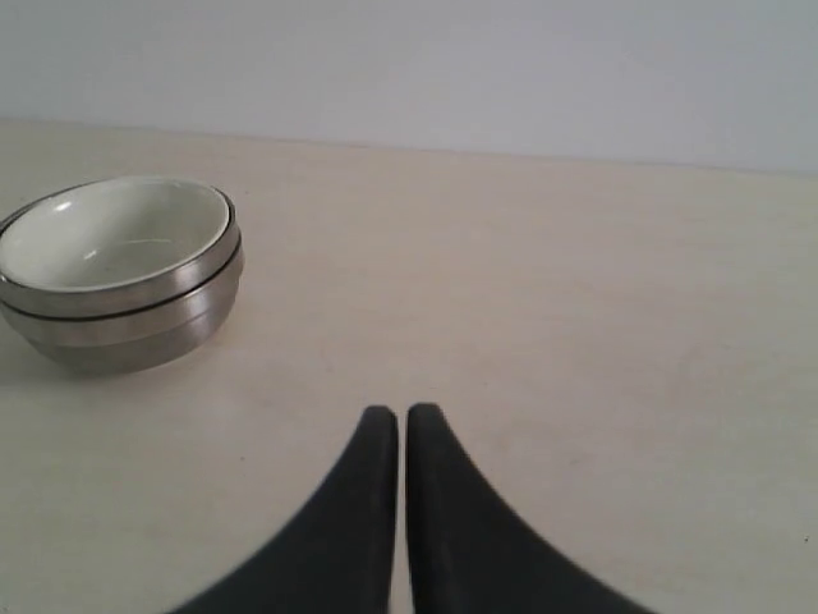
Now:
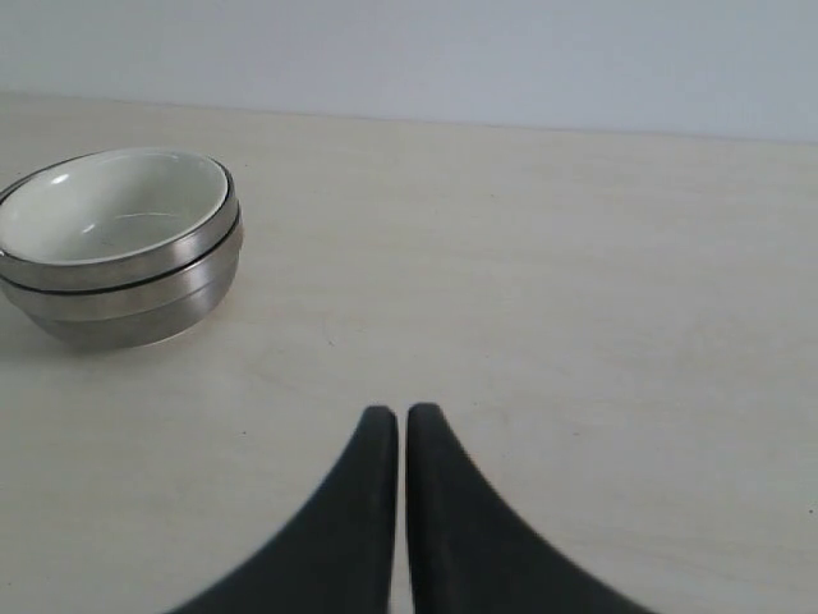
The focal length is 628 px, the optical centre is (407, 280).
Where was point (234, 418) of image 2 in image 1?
[232, 444]
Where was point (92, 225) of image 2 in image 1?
[94, 252]
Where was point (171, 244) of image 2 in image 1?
[173, 272]
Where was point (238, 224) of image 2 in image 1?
[239, 251]
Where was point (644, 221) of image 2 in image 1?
[640, 248]
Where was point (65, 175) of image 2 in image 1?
[68, 203]
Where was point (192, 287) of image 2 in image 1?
[192, 313]
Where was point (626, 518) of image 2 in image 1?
[624, 545]
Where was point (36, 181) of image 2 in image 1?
[39, 208]
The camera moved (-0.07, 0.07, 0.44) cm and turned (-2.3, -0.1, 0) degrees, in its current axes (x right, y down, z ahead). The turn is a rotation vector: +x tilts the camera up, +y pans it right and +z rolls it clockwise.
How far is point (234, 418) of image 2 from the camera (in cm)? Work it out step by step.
In image 1: (232, 444)
Lens distortion: small
With the camera's turn undone = (232, 444) rotated by (2.3, 0.1, 0) degrees = (235, 417)
Parallax in x = 235 − 234 = 1 px, too small to triangulate
Depth ≈ 34.0 cm
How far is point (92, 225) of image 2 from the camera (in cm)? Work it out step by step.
In image 1: (94, 252)
Lens distortion: small
With the camera's turn undone = (94, 252) rotated by (2.3, 0.1, 0) degrees = (95, 227)
Parallax in x = 95 − 92 = 3 px, too small to triangulate
Depth ≈ 40.8 cm
